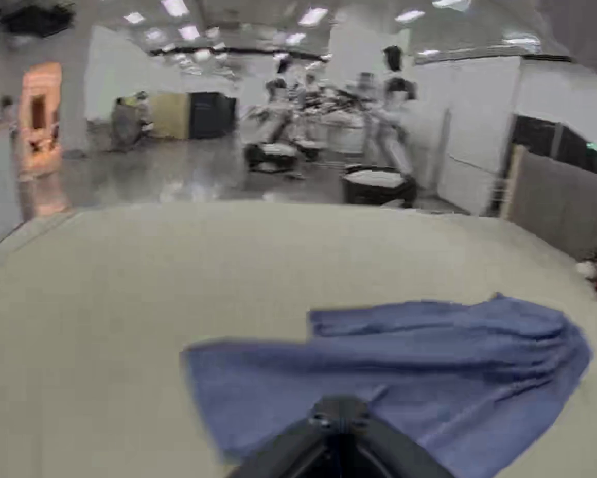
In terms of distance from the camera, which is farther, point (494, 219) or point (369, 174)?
point (369, 174)

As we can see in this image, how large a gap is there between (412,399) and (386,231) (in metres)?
0.598

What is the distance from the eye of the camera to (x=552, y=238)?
880 millimetres

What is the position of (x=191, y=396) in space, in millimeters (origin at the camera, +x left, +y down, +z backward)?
(123, 168, -278)

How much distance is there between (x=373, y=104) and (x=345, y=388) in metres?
2.325

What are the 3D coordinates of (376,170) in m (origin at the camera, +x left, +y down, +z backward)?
(-0.706, -0.639, -2.586)

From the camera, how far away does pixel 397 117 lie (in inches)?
88.41

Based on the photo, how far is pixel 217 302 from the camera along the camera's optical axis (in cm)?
45.0

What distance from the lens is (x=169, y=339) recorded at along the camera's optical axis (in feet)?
1.191

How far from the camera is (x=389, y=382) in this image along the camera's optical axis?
0.987 ft

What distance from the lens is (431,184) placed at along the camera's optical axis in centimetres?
340.4

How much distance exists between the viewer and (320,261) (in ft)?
2.000

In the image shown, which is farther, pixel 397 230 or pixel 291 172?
pixel 291 172

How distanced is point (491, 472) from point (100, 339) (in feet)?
1.673

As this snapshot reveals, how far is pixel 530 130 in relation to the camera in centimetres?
319.9

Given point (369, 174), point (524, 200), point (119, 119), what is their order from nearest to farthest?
1. point (524, 200)
2. point (369, 174)
3. point (119, 119)

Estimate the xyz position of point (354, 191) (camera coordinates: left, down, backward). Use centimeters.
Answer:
(-49.0, -42.7, -254.0)

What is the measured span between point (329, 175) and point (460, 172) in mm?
1729

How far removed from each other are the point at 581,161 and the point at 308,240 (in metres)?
4.860

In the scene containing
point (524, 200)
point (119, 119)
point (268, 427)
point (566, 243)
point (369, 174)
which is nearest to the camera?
point (268, 427)

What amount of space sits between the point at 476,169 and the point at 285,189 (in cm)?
204.1

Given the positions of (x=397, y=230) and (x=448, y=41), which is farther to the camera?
(x=448, y=41)

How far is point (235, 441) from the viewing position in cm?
23.0
